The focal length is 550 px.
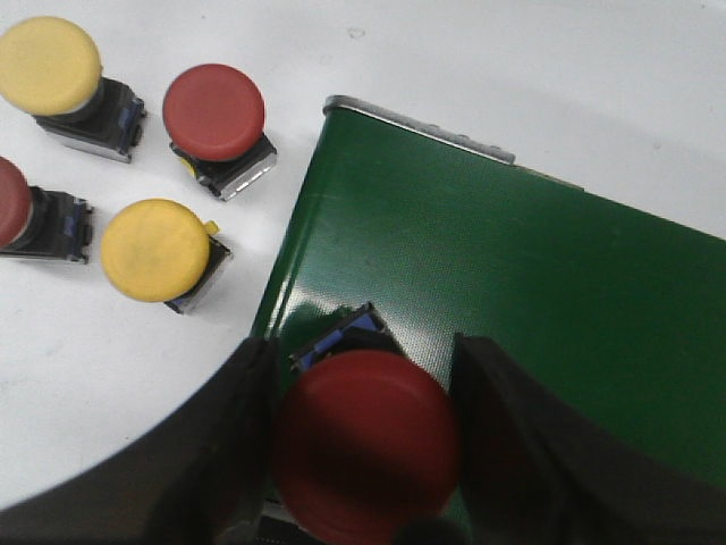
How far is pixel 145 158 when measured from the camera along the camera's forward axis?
0.907 ft

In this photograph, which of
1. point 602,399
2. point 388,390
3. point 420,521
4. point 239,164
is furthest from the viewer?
point 239,164

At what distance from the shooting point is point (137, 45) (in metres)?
0.285

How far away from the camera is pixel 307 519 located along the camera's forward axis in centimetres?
10.6

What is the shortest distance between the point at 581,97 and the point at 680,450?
0.189 meters

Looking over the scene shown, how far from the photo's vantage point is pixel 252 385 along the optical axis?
0.099m

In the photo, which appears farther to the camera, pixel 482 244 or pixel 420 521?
pixel 482 244

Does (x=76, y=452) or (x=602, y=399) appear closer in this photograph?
(x=602, y=399)

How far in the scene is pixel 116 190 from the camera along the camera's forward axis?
27.2 cm

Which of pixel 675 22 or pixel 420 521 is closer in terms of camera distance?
pixel 420 521

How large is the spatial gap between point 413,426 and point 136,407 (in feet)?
0.649

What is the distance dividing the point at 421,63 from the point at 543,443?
259 millimetres

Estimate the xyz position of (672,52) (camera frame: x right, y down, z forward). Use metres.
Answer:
(0.180, -0.114, 0.328)

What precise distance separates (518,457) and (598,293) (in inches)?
6.35

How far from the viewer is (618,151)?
1.026ft

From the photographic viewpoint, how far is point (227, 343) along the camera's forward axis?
0.887 feet

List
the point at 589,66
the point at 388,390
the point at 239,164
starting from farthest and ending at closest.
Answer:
the point at 589,66, the point at 239,164, the point at 388,390

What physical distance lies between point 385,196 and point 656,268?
11.7 centimetres

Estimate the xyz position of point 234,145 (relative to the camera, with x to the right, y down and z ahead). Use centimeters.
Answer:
(-4.9, -3.8, 21.1)

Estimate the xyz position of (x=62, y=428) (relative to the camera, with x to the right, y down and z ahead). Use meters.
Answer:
(-0.138, 0.083, 0.257)

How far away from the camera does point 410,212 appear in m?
0.222

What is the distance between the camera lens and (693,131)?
1.055 ft

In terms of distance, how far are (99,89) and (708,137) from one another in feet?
1.048
